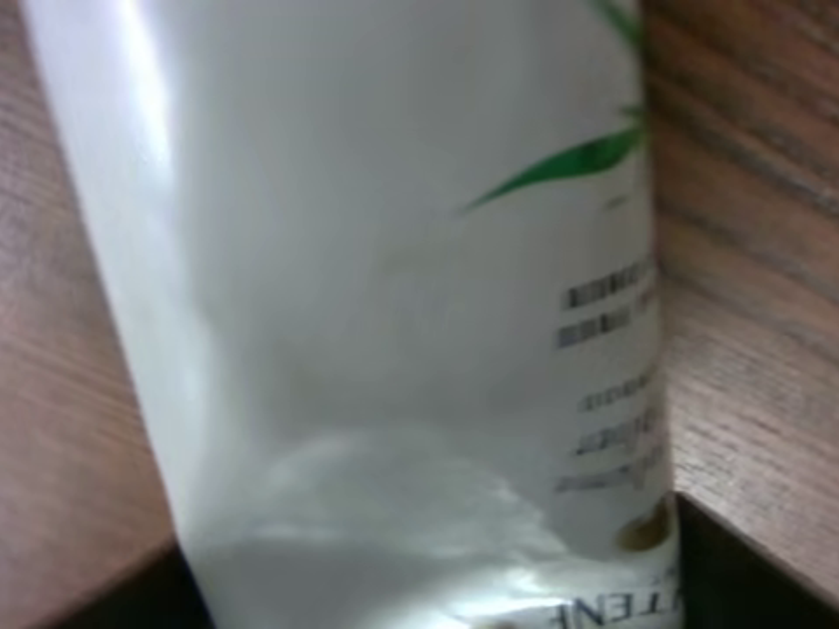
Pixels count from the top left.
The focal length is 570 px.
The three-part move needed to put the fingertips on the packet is 1.0 cm to the left, 6.1 cm up and 1.4 cm back.
